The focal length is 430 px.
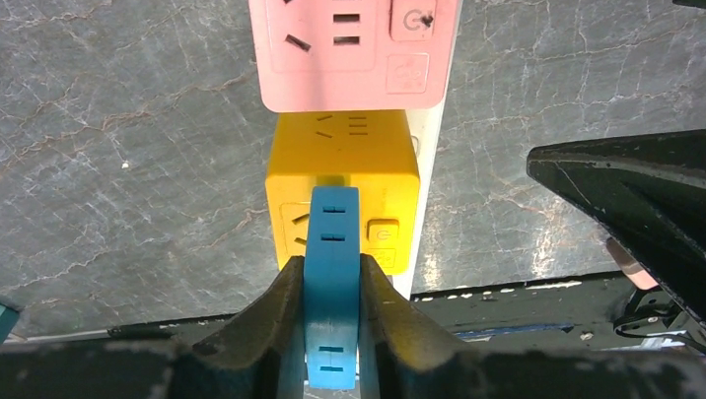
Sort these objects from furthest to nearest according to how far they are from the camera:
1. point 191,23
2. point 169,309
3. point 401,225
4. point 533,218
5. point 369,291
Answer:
point 169,309 → point 533,218 → point 191,23 → point 401,225 → point 369,291

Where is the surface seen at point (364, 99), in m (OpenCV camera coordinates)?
(0.003, -0.032, 0.138)

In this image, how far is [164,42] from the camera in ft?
0.686

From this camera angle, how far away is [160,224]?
286mm

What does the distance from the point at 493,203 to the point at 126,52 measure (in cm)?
23.8

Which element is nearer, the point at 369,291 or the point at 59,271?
the point at 369,291

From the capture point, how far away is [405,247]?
184 mm

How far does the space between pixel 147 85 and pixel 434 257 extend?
0.742 feet

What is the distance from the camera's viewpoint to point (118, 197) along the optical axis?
10.61 inches

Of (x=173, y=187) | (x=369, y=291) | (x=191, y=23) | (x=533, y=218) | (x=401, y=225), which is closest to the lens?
(x=369, y=291)

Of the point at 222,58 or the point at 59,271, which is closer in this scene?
the point at 222,58

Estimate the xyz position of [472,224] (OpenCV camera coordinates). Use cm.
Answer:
(8.5, 1.8, 30.6)

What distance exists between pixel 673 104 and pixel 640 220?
0.179 meters

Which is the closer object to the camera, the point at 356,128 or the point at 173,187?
the point at 356,128

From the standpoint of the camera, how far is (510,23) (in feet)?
0.709

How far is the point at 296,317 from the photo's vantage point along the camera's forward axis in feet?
0.295

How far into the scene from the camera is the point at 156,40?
0.208 m

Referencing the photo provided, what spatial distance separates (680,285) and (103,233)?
31.5cm

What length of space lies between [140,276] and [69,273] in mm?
53

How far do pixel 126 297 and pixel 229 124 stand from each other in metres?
0.191

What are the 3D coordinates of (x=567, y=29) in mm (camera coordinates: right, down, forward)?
(108, -86, 220)

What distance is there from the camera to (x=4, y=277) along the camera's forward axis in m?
0.311

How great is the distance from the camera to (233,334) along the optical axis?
0.264ft
